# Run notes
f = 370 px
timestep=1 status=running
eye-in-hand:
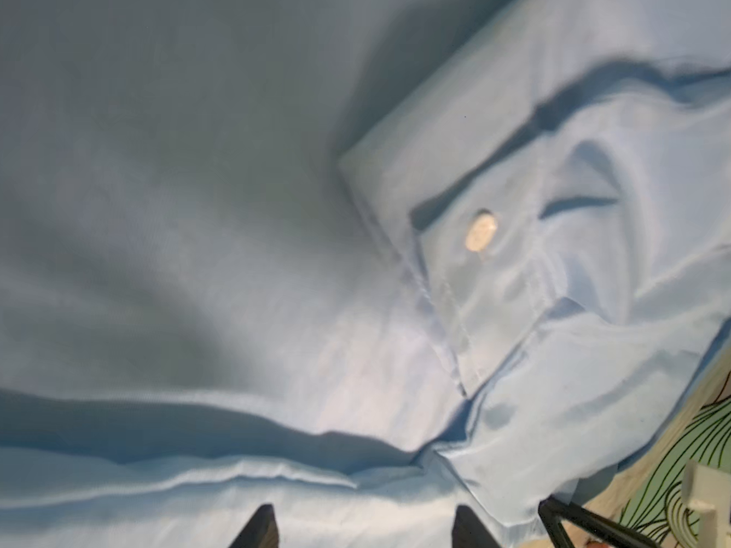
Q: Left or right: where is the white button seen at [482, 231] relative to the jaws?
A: Right.
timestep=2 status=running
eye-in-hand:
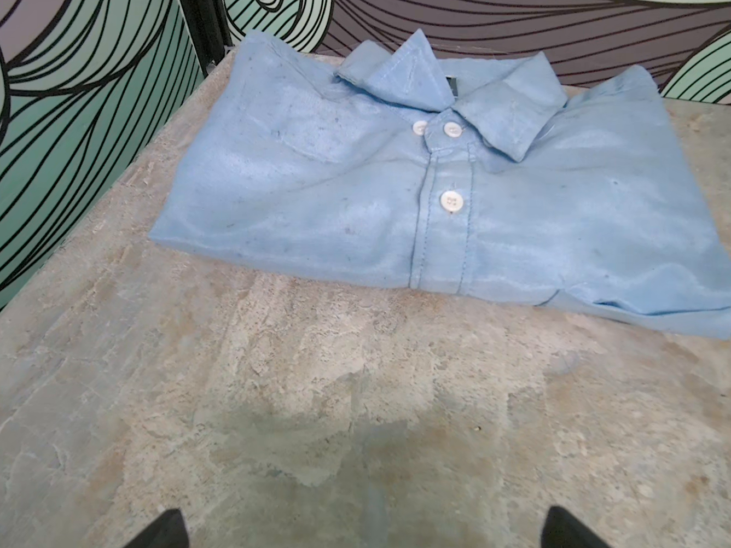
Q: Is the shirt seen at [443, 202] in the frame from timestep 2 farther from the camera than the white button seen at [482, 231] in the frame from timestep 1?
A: Yes.
